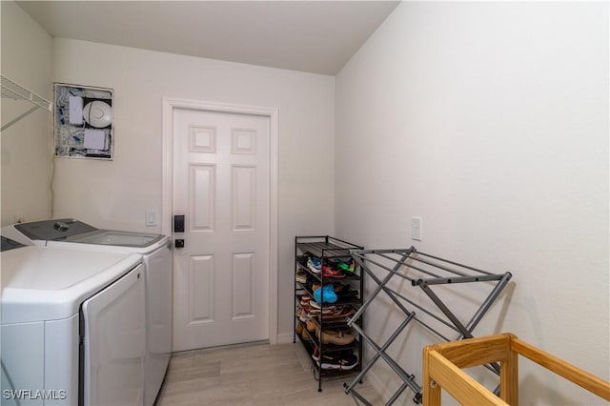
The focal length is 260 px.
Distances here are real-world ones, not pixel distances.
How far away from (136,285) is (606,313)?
1688 mm

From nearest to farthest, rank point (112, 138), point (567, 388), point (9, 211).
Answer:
point (567, 388), point (9, 211), point (112, 138)

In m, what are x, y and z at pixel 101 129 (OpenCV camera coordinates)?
(-1.51, -0.55, 1.93)

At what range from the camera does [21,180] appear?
1.58m

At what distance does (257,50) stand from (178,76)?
67cm

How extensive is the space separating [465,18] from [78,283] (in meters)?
1.79

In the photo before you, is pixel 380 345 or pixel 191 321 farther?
pixel 191 321

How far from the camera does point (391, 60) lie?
161cm

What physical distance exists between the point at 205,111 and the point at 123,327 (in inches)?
66.1

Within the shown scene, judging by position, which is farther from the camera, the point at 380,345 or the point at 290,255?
the point at 290,255

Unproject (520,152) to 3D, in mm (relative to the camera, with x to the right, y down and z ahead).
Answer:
(744, -176, 898)

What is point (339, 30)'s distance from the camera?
5.76 ft

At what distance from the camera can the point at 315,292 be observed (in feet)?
6.00

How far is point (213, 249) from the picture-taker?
2199mm

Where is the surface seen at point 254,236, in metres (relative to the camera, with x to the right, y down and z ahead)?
(-0.45, 0.30, 2.30)

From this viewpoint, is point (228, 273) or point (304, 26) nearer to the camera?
point (304, 26)

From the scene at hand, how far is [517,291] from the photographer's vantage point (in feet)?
2.98

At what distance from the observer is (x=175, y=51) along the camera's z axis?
2037 millimetres

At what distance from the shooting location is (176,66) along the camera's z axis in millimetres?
2074

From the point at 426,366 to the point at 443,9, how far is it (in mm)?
1473

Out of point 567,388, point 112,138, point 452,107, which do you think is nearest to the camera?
point 567,388

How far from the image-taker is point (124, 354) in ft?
3.69

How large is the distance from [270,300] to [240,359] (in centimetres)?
49
